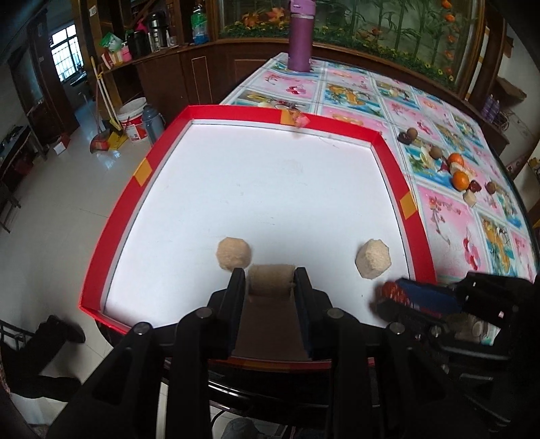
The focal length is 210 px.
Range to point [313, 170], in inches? 8.4
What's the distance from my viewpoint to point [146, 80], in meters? 1.066
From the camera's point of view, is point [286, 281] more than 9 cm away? Yep.
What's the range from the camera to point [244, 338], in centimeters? 12.5
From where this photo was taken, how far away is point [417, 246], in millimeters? 151
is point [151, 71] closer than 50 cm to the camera Nope.
